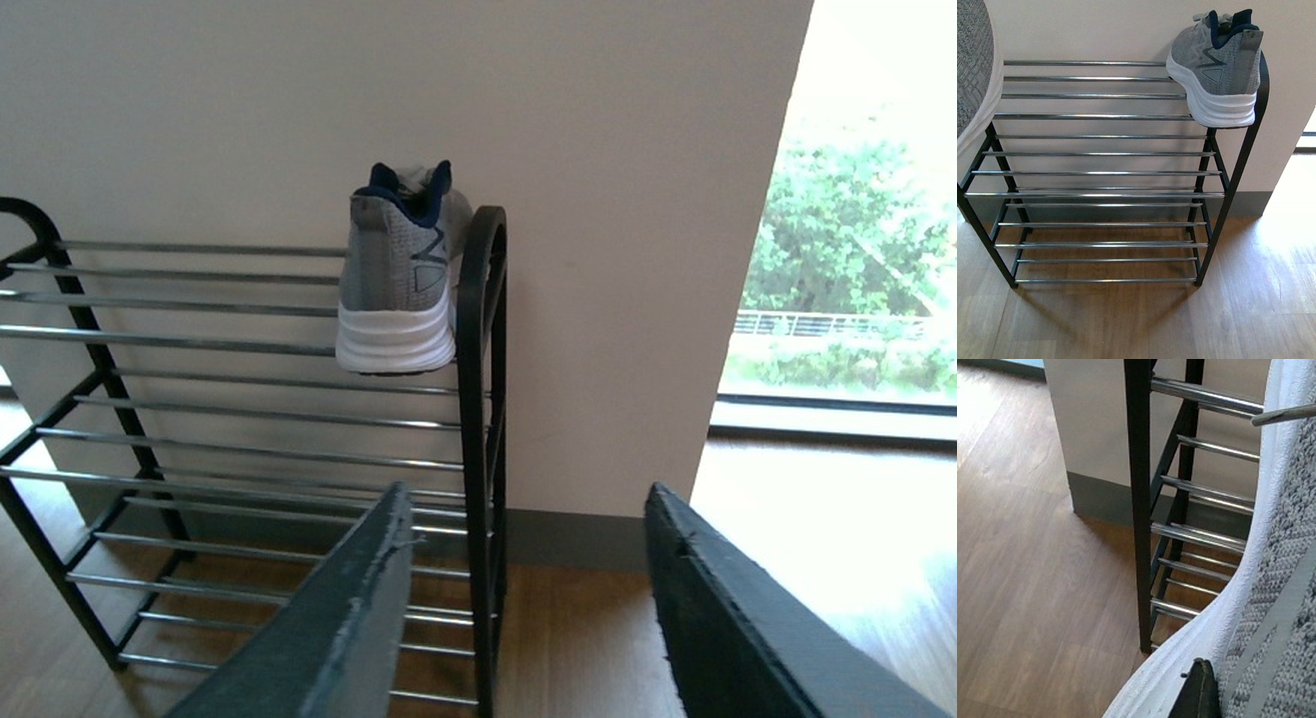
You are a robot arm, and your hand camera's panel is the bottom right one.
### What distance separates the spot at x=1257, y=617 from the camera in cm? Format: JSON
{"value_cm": 8.5}

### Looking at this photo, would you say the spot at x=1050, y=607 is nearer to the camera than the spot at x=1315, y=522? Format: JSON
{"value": false}

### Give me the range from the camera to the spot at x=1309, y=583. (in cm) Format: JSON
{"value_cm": 7.8}

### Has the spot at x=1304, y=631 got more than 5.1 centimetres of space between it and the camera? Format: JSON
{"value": true}

